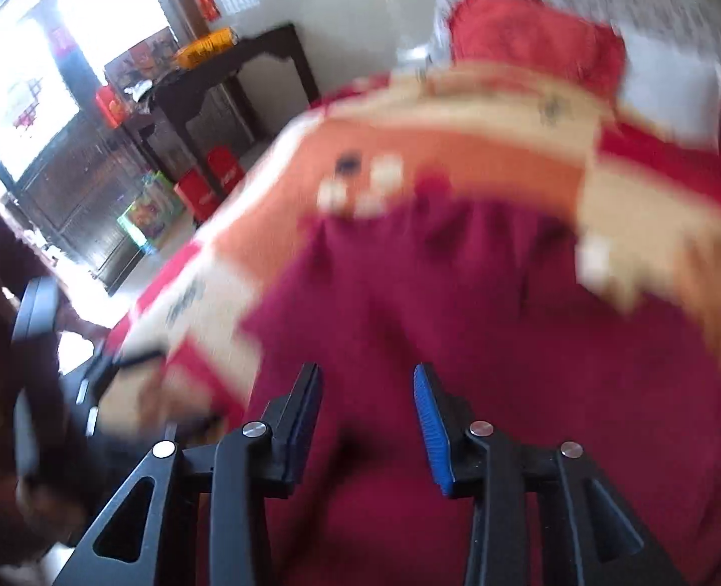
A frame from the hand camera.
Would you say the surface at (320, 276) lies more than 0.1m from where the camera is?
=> yes
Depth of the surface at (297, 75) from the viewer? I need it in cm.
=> approximately 143cm
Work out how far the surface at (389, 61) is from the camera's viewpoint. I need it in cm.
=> approximately 110cm
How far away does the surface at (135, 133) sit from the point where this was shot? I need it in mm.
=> approximately 1348mm
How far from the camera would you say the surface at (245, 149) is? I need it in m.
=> approximately 2.13m
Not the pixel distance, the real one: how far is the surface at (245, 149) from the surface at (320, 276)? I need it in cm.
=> approximately 238cm
